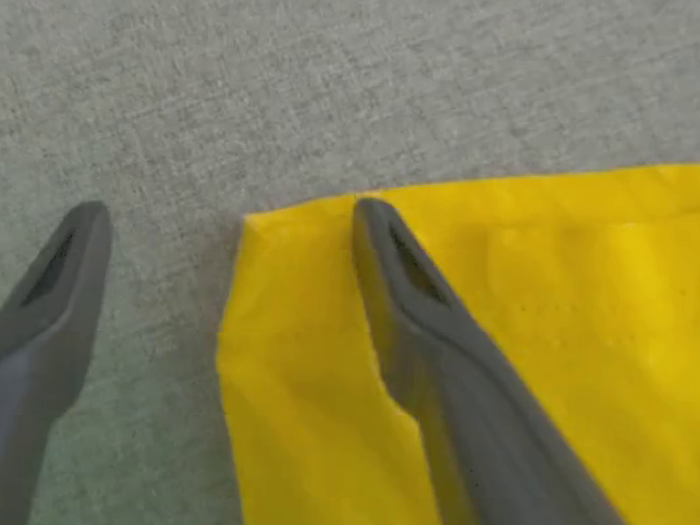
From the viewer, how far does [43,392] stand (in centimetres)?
7.6

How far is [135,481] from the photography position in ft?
0.320

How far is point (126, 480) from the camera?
0.097m

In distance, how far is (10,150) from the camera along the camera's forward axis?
0.326 ft

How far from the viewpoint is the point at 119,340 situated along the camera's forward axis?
0.326 feet

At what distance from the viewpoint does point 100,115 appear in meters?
0.103

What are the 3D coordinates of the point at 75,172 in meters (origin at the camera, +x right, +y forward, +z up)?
(-0.047, 0.101, 0.015)

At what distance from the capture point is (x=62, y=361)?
0.082 m

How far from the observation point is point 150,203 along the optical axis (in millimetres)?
103

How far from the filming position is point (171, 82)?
10.6 centimetres
